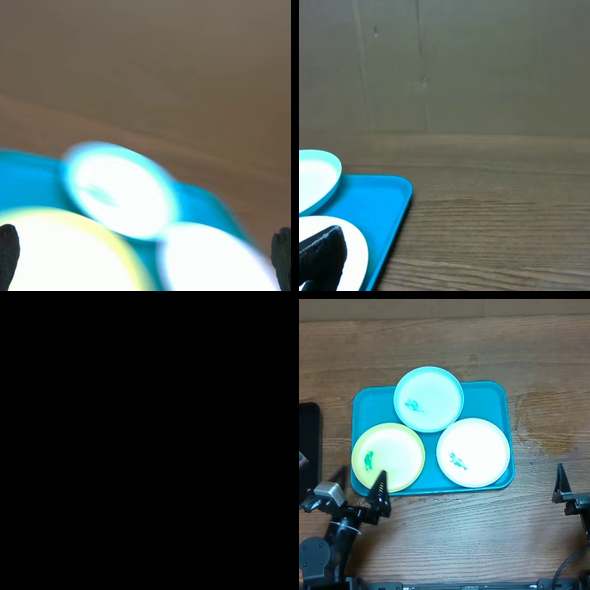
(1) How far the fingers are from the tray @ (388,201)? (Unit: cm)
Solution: 33.8 centimetres
